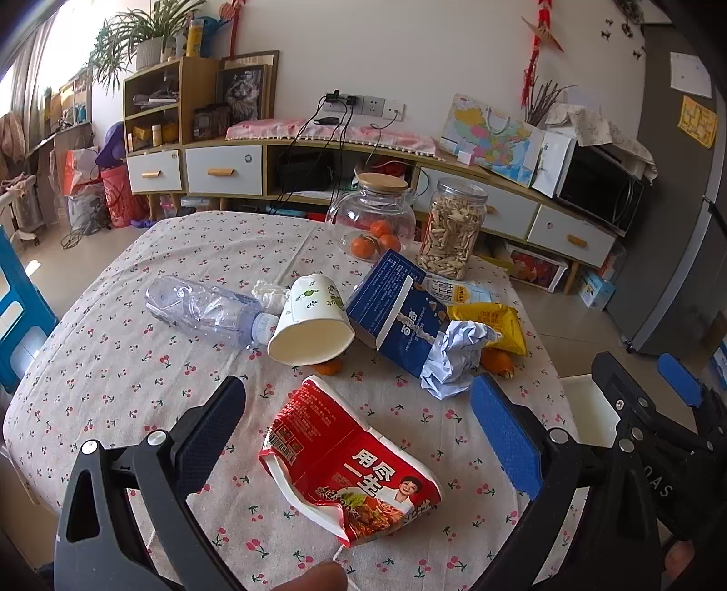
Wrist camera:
> Teleop here, how wide is the blue box at <392, 313> so I can set the jaws? Roughly is fine.
0.10 metres wide.
> Work out how far the yellow packet at <495, 314> is from the camera's viewpoint. Roughly is fine.
0.33 metres.
> Checking: how far is the paper cup at <314, 331> from my camera right now? Roughly is fine.
It's about 0.24 metres away.
